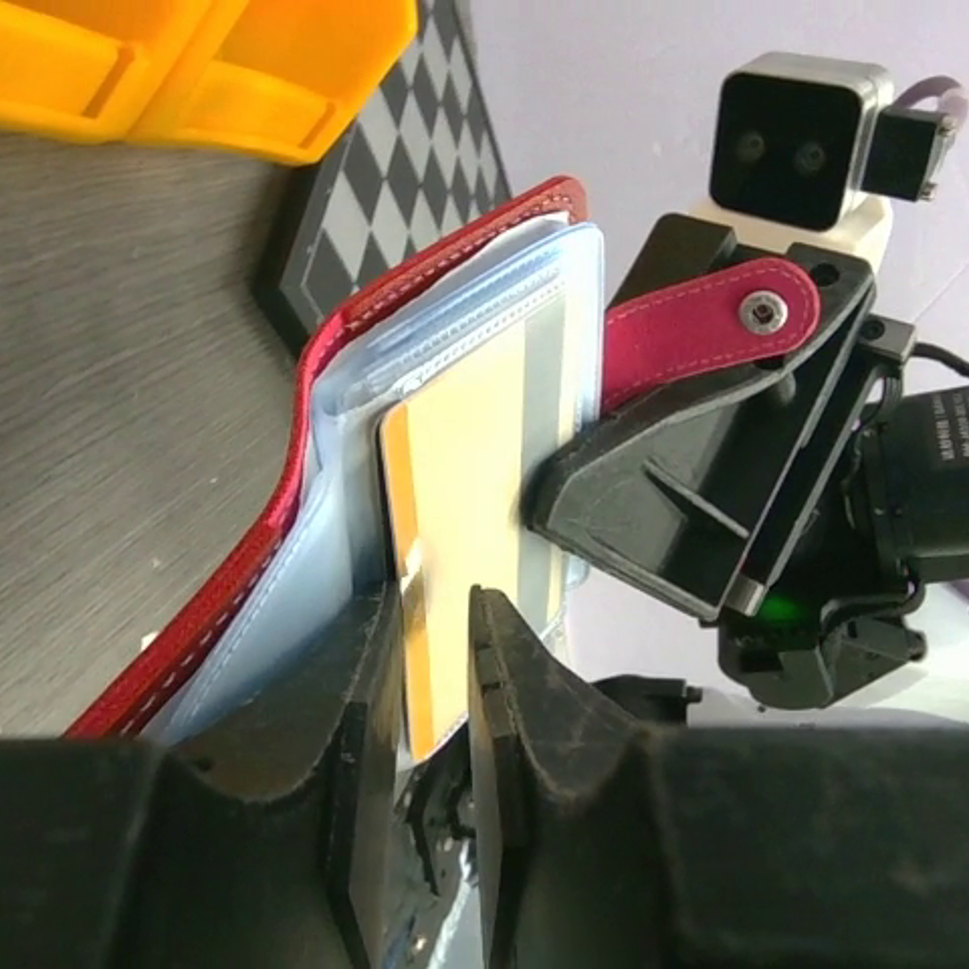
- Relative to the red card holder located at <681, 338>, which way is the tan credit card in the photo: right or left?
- Left.
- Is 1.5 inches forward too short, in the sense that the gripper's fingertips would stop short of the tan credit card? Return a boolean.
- False
